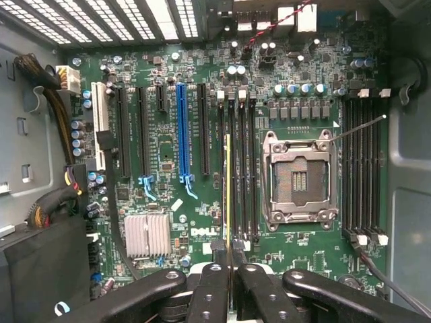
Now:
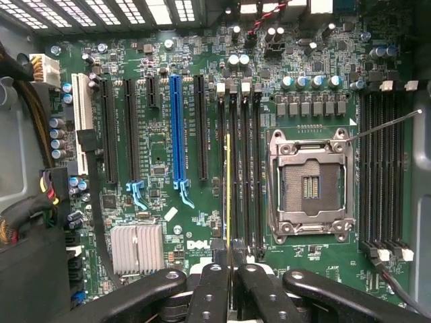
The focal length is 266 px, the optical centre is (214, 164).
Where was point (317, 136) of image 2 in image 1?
[305, 137]
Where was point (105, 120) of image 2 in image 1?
[120, 122]
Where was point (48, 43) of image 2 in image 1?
[70, 55]
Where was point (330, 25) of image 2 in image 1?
[315, 41]
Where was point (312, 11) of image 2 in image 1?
[299, 30]
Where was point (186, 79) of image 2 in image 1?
[190, 86]
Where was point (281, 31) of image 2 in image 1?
[273, 45]
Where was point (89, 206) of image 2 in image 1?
[105, 198]
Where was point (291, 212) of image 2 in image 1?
[282, 203]
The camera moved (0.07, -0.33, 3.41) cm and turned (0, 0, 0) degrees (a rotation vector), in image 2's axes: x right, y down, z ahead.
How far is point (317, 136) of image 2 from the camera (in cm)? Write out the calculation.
Same point in image 1: (305, 137)
Lens distortion: small
With the camera's turn undone = (305, 137) rotated by (0, 0, 0) degrees = (305, 137)
Parallax in x = 305 − 317 = -12 px
Pixels from centre = 305 − 214 = 91 px
Depth = (focal length × move right − pixels from centre × move ahead) / parallax = (266 × 0.07 − 91 × 3.41) / (-12) = (18.62 − 310.31) / (-12) = -291.69 / (-12) = 24.3 cm
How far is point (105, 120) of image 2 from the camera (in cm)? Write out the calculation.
Same point in image 1: (120, 122)
Lens distortion: small
With the camera's turn undone = (120, 122) rotated by (0, 0, 0) degrees = (120, 122)
Parallax in x = 120 − 105 = 15 px
Pixels from centre = 120 − 214 = -94 px
Depth = (focal length × move right − pixels from centre × move ahead) / parallax = (266 × 0.07 − (-94) × 3.41) / 15 = (18.62 − (-320.54)) / 15 = 339.16 / 15 = 22.6 cm
